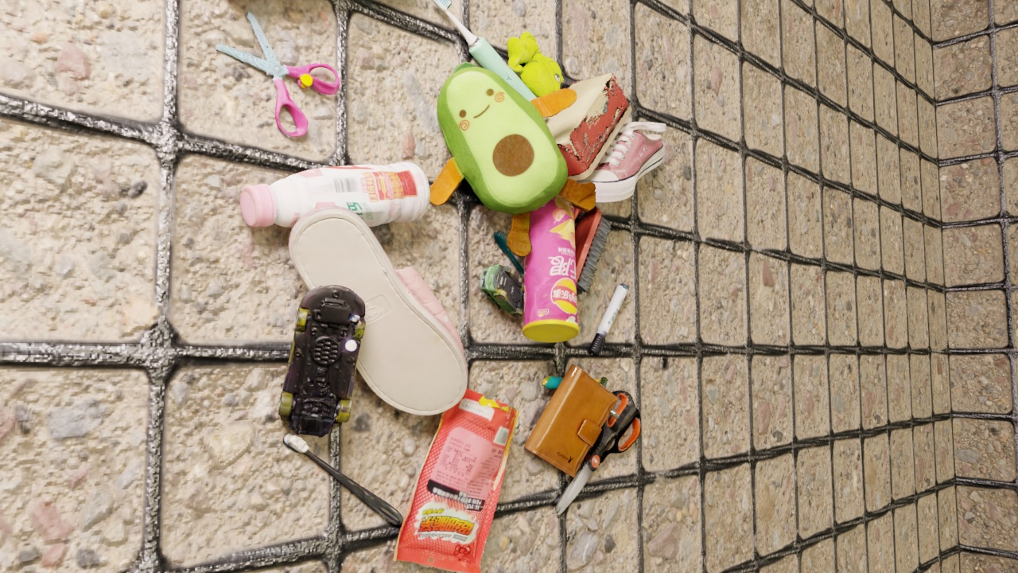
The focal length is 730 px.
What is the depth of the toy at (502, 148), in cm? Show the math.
Edge pixels: (462, 64), (522, 256)
Real size across the view ≈ 24.9 cm
Size in pixels = √((522 - 462)² + (256 - 64)²) = 201 px
Depth = focal length × real size / size in pixels = 730 × 24.9 / 201 = 90.4 cm
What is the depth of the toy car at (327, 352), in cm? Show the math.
Edge pixels: (337, 285), (310, 435)
Real size across the view ≈ 15.2 cm
Size in pixels = √((337 - 310)² + (435 - 285)²) = 152 px
Depth = focal length × real size / size in pixels = 730 × 15.2 / 152 = 73.0 cm
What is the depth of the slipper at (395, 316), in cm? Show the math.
Edge pixels: (301, 218), (449, 409)
Real size across the view ≈ 25.8 cm
Size in pixels = √((449 - 301)² + (409 - 218)²) = 242 px
Depth = focal length × real size / size in pixels = 730 × 25.8 / 242 = 77.8 cm
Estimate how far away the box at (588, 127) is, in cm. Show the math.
Edge pixels: (616, 78), (562, 154)
Real size across the view ≈ 13.1 cm
Size in pixels = √((616 - 562)² + (154 - 78)²) = 93 px
Depth = focal length × real size / size in pixels = 730 × 13.1 / 93 = 102.8 cm
